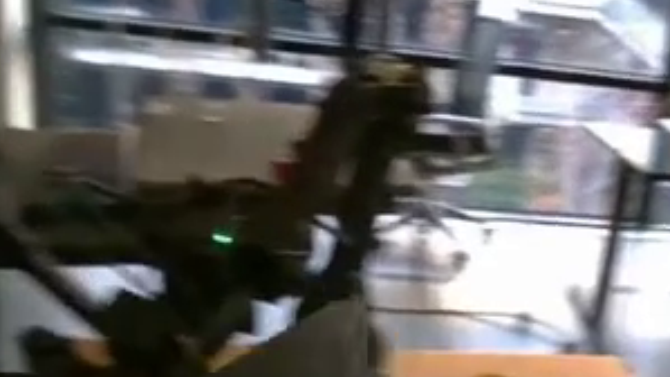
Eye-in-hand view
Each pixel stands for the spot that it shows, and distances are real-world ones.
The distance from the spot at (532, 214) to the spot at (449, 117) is 0.70 m.
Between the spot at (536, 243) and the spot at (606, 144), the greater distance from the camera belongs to the spot at (536, 243).
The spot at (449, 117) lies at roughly 3.71 m from the camera.
